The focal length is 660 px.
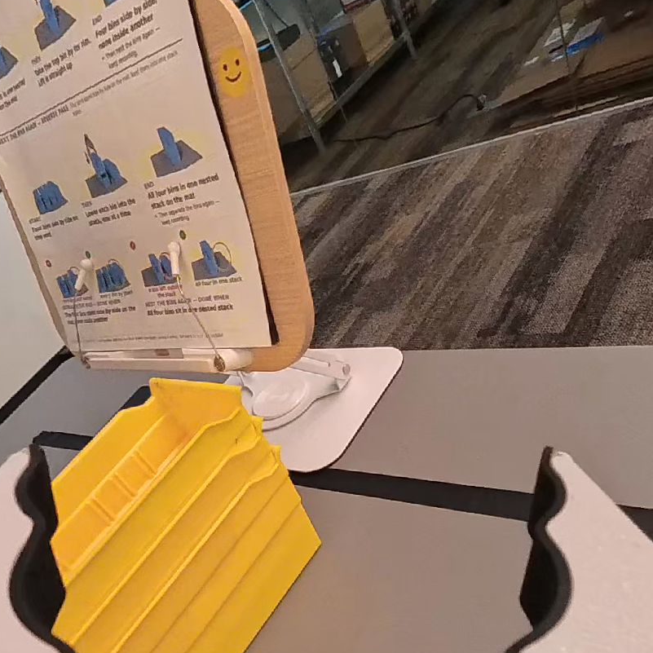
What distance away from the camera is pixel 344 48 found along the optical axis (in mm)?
4323

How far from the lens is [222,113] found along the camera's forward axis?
17.50 inches

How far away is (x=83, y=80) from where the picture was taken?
513 mm

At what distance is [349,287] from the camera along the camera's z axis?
255.3cm

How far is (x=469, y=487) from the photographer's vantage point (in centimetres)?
47.1

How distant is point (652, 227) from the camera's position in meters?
1.984

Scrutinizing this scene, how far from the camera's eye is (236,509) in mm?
419
